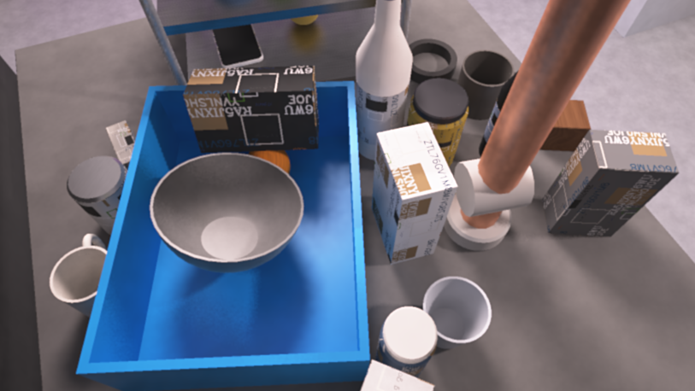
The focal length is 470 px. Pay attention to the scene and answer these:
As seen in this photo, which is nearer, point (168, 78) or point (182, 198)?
point (182, 198)

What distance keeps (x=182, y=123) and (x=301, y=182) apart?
0.693ft

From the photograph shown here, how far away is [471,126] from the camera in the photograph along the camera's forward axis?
799 mm

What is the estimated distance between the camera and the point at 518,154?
0.502 meters

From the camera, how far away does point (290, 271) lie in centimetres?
66.3

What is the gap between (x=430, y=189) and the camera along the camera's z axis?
1.699 feet

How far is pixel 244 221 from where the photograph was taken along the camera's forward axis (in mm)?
659

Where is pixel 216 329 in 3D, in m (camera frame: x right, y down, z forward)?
(-0.172, 0.178, 0.621)

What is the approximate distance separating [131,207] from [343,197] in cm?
29.6

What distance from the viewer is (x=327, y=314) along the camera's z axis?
2.066 ft

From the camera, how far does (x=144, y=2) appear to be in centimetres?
63.3

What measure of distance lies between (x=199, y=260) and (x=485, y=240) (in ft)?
1.250

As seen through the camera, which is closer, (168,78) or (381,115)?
(381,115)

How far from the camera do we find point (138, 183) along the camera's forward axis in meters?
0.621

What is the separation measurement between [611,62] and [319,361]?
2.189m

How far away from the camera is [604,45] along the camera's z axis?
2.169 meters

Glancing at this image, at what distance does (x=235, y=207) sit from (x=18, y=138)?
1.613 ft

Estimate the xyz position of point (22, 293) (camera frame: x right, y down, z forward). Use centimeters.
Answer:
(-47.0, 14.2, 68.9)

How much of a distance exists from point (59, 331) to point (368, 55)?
0.544 metres

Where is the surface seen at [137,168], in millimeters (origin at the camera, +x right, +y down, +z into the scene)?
(-275, -35, 617)
